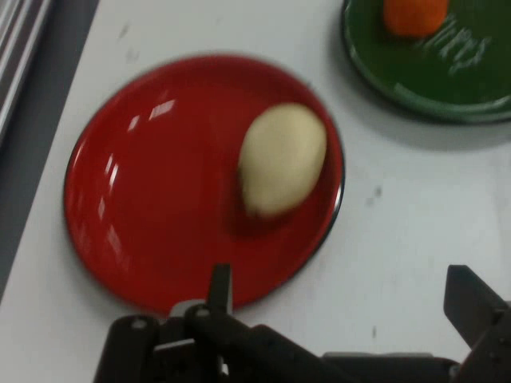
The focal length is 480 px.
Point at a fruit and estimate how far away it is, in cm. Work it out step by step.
Pixel: (413, 13)
Endpoints: (383, 19), (444, 19)
Apparent span = 444 - 383 = 61 px
Physical span ≈ 5.7 cm
Depth = focal length · physical span / apparent span = 480 · 5.7 / 61 = 44.9 cm
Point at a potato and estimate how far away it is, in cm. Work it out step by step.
Pixel: (282, 159)
Endpoints: (266, 218), (295, 103)
Apparent span = √((295 - 266)² + (218 - 103)²) = 119 px
Physical span ≈ 10.0 cm
Depth = focal length · physical span / apparent span = 480 · 10.0 / 119 = 40.3 cm
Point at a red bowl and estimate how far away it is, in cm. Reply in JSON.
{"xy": [152, 183], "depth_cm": 45.0}
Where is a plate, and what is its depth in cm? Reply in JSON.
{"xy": [446, 75], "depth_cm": 45.7}
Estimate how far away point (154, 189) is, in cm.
44.7
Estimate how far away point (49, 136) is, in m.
0.503
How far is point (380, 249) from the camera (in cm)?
40.2
